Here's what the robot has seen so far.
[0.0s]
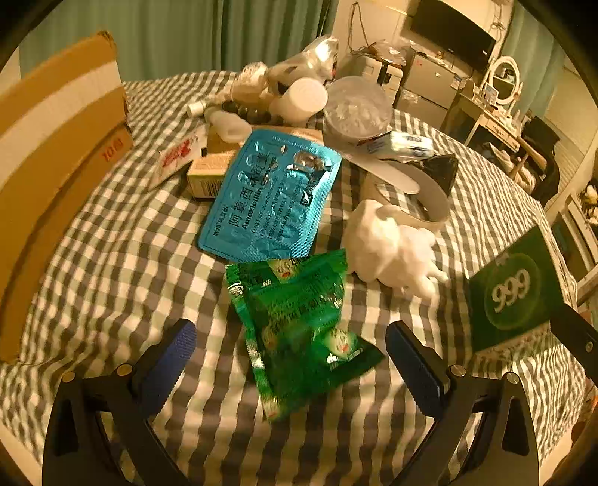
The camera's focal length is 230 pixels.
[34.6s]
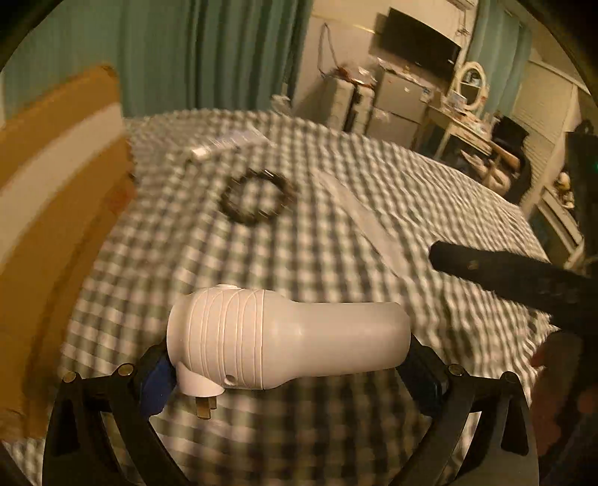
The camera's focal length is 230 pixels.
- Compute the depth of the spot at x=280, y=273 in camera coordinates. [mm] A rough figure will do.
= 176
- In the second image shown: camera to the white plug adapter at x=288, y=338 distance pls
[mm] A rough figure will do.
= 82
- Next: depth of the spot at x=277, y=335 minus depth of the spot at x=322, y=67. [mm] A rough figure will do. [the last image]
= -1235
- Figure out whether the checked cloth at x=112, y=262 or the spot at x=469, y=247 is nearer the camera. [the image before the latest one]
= checked cloth at x=112, y=262
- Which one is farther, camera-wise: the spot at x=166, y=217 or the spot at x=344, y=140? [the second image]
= spot at x=344, y=140
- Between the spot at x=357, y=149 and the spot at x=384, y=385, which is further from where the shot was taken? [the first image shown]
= spot at x=357, y=149
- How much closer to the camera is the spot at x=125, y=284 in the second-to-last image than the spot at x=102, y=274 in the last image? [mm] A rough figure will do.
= 23
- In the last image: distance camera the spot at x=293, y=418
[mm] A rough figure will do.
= 111
